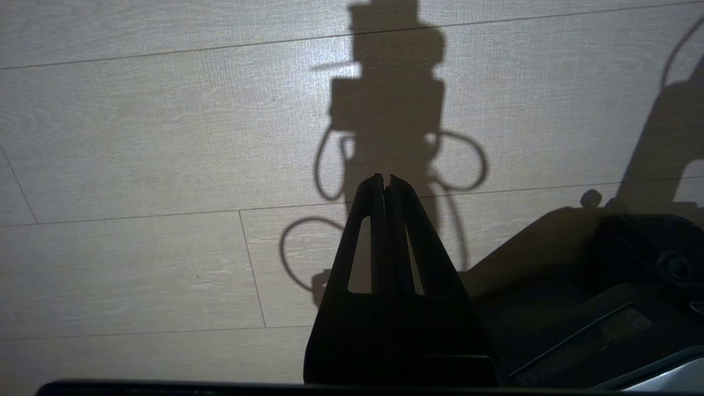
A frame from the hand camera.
Tell me which of the spot at <102, 28> and the spot at <45, 318> is more distant from the lens. Reply in plain English.
=> Of the spot at <102, 28> and the spot at <45, 318>, the more remote from the camera is the spot at <45, 318>.
What's the depth of the spot at <480, 57> in this frame (centimeters)? Reply in plain English.
=> The z-distance from the camera to the spot at <480, 57> is 39.1cm.
Could you estimate how far the spot at <232, 214> is from the camera (centimeters)? Reply in plain English.
=> The estimated depth of the spot at <232, 214> from the camera is 46.7cm.
Roughly how far is the spot at <304, 88> from the spot at <484, 58> in the actual scene (centimeters)? Reply in plain English.
=> Between the spot at <304, 88> and the spot at <484, 58>, the distance is 20.2cm.
Can you estimate how far the spot at <232, 214> is from the spot at <102, 28> (centimeters)? Reply in plain English.
=> Measured in 3D, the distance from the spot at <102, 28> to the spot at <232, 214> is 25.1cm.
